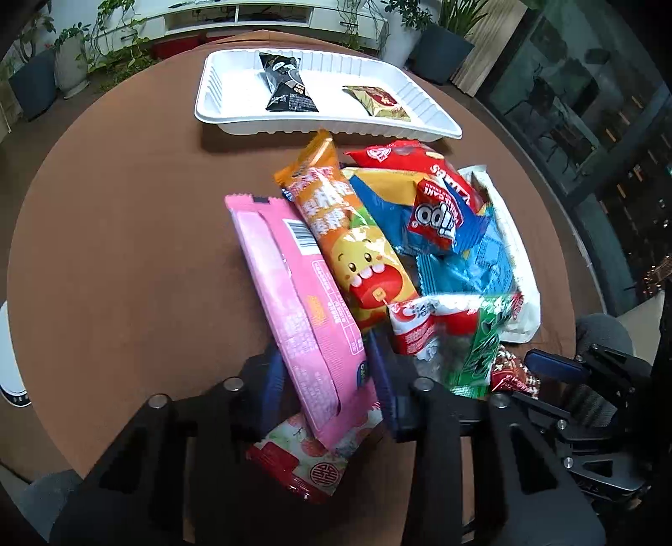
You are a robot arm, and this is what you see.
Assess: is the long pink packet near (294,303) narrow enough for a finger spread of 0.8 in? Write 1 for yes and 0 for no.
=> 0
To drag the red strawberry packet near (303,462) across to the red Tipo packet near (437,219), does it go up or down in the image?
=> up
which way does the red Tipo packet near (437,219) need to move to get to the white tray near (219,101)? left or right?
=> left
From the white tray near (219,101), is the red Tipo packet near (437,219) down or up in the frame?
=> down
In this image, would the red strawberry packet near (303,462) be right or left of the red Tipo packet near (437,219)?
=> left
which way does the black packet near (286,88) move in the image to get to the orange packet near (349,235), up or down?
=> down
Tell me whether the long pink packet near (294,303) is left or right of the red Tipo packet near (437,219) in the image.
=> left
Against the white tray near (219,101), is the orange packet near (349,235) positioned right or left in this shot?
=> right
